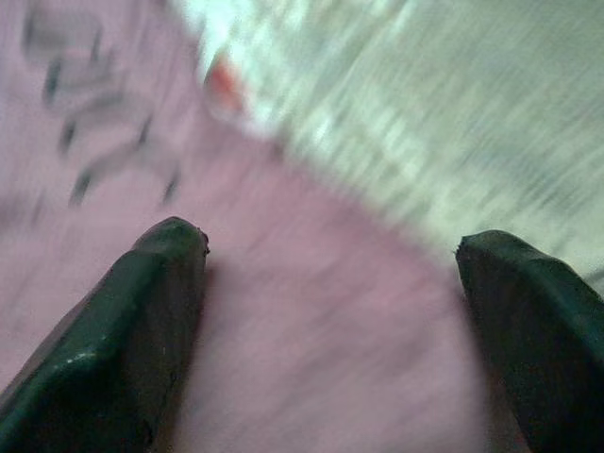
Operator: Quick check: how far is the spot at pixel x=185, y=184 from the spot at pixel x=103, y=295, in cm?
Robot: 7.7
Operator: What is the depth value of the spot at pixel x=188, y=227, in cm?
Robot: 9.3
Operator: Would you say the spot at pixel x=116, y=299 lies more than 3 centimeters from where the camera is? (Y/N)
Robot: Y.
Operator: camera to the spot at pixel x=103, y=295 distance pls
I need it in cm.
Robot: 6.3
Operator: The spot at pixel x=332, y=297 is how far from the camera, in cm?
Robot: 10.3
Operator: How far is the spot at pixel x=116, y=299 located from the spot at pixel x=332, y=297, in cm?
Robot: 5.7
